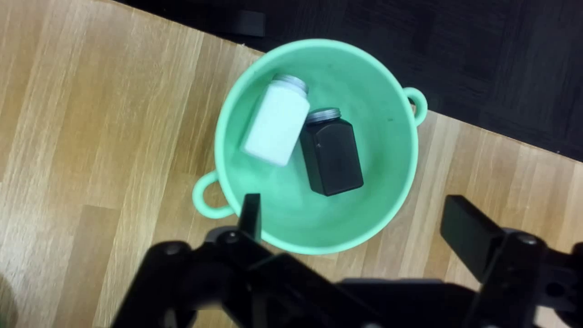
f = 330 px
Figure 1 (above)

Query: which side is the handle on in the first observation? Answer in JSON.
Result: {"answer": "right"}
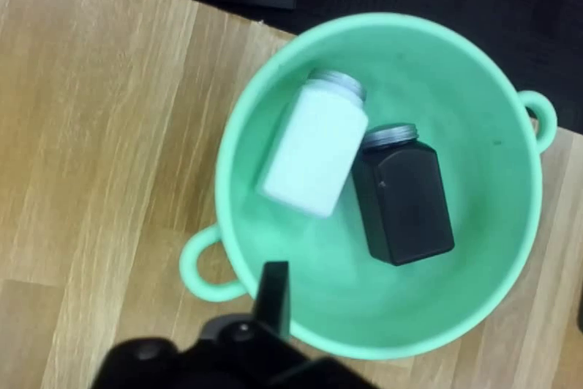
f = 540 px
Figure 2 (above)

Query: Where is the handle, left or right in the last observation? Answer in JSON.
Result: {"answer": "right"}
